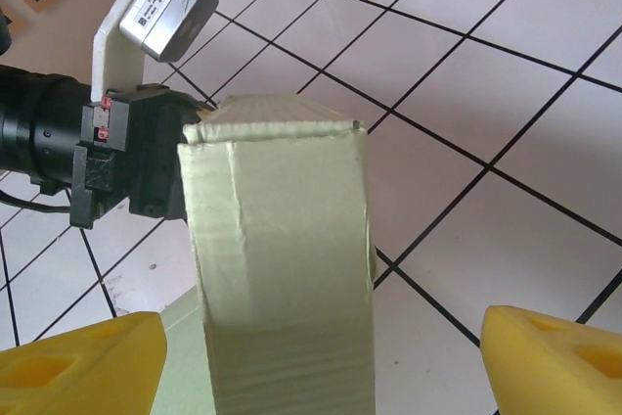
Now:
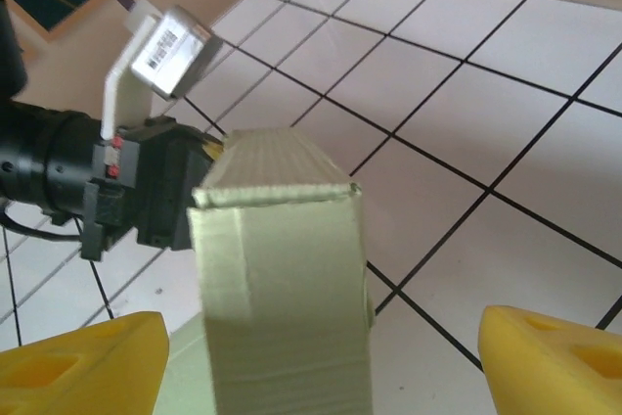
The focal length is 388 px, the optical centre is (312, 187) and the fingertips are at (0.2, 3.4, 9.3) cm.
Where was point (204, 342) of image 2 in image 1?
[198, 313]
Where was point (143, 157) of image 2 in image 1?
[133, 118]
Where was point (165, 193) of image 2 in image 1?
[159, 159]
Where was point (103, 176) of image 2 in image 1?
[91, 139]
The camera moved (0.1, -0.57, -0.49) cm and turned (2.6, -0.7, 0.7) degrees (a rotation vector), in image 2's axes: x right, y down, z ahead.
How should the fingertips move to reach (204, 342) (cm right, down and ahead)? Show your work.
Match in image 1: (198, 313)
Lens distortion: small
Corrected for the turn = (198, 313) rotated by (-2.6, 0.7, -0.7) degrees = (203, 334)
Parallax in y = 334 − 342 = -8 px, too small to triangulate
Depth ≈ 22.3 cm
Right of the camera = (x − centre x) × depth ÷ focal length = (204 − 312) × 22.3 ÷ 388 = -6.2 cm
Down from the camera = (y − centre y) × depth ÷ focal length = (342 − 187) × 22.3 ÷ 388 = 8.9 cm
Offset = (right, down, depth) − fingertips = (-6.2, 8.9, 22.3) − (0.2, 3.4, 9.3) = (-6.4, 5.5, 13.0) cm
Is that point where the fingertips would close? no
